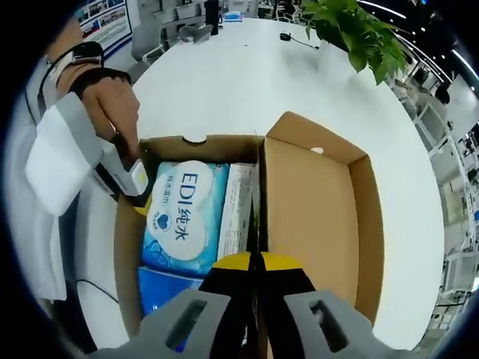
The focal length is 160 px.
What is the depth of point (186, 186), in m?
0.16
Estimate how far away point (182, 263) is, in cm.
14.0
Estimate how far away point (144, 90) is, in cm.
31.9
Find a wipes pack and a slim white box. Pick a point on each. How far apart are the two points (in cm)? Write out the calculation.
Wipes pack: pixel (183, 217), depth ≈ 15.0 cm
Slim white box: pixel (236, 209), depth ≈ 15.4 cm
Offset across the image ≈ 5.6 cm
Depth offset = 15.4 − 15.0 = 0.4 cm
Straight-line distance = √(offset across the image² + depth offset²) = √(5.6² + 0.4²) = 5.6 cm
